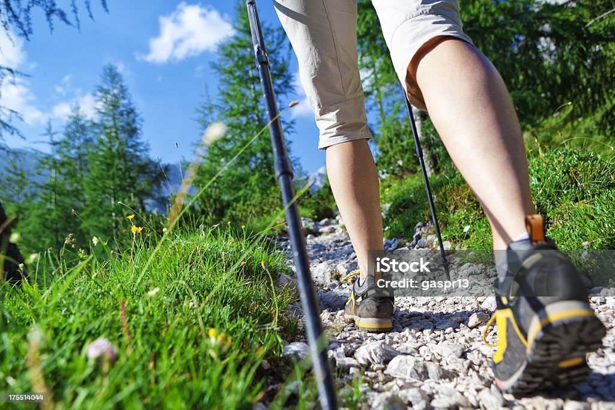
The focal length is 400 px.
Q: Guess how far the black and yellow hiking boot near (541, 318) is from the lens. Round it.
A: 44 cm.
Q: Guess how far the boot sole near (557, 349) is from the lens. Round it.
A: 44 cm.
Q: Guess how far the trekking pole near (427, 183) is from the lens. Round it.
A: 121 cm.
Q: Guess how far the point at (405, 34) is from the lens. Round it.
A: 59 cm.
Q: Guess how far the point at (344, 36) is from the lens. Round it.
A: 79 cm.
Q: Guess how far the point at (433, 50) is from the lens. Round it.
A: 57 cm.
